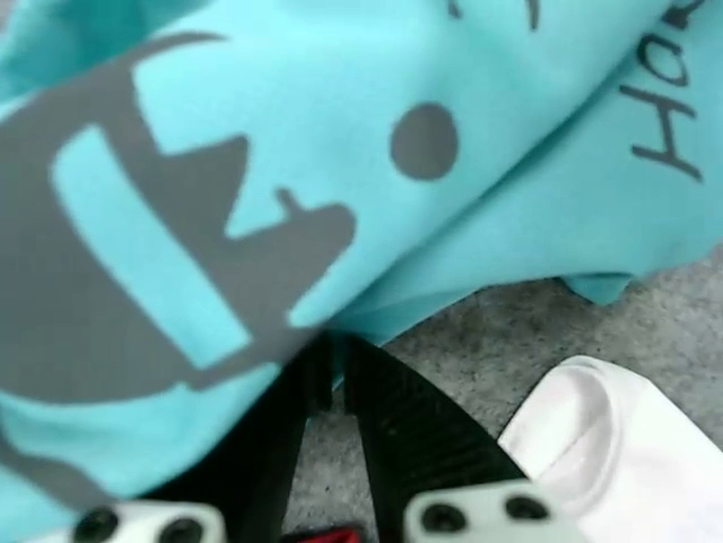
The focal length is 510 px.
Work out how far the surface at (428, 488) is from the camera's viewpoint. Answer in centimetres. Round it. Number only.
8
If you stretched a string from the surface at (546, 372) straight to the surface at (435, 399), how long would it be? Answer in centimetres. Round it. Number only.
4
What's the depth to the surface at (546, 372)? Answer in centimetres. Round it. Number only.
13
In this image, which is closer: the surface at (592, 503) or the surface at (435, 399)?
surface at (435, 399)
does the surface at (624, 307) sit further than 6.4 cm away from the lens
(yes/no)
yes
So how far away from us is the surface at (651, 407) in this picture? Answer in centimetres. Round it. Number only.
13
